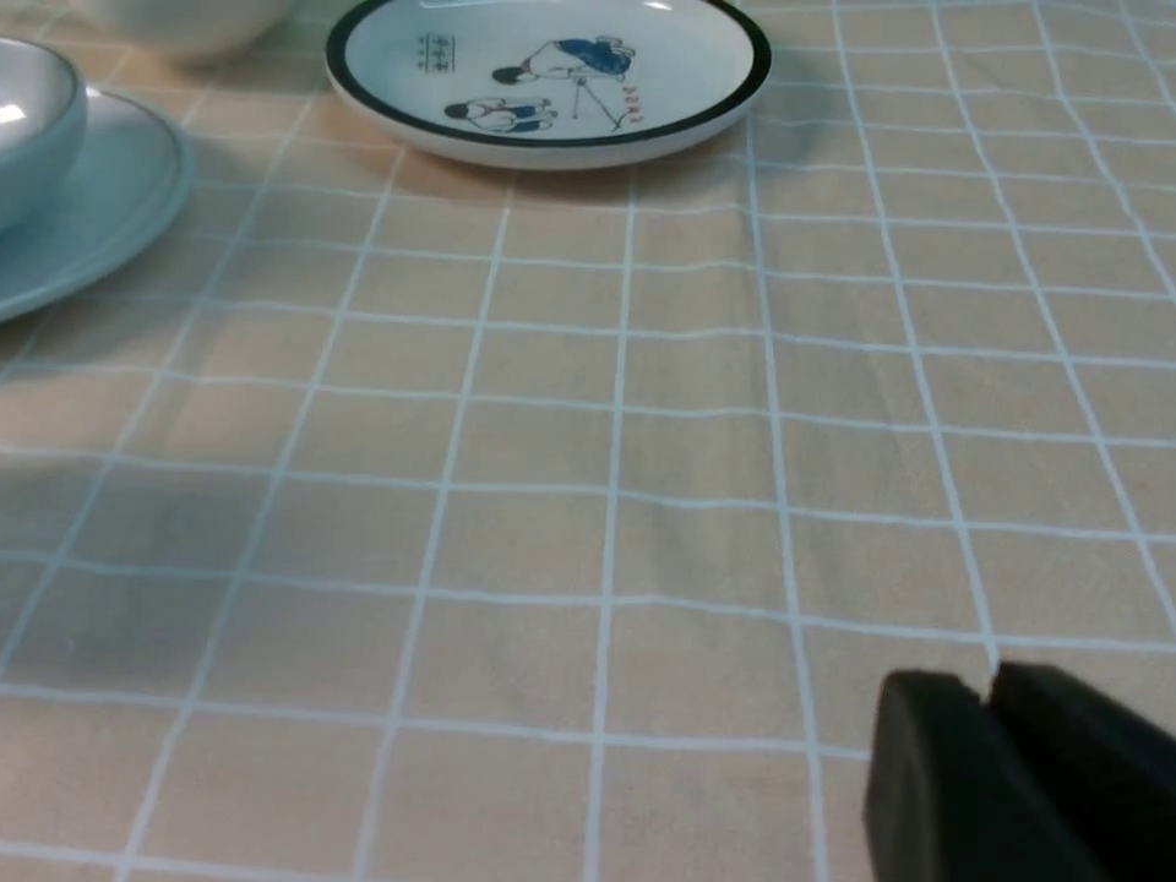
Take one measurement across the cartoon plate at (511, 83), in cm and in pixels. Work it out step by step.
True size ≈ 17.5 cm
Edges: (335, 84), (762, 84)
Size in pixels = 762 - 335 = 427 px
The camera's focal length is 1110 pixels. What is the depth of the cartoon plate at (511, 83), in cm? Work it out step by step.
Depth = focal length · true size / size in pixels = 1110 · 17.5 / 427 = 45.5 cm
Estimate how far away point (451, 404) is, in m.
0.343
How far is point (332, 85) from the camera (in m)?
0.462
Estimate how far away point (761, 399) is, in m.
0.348
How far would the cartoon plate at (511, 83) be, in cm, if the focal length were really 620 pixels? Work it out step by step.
Depth = focal length · true size / size in pixels = 620 · 17.5 / 427 = 25.4 cm
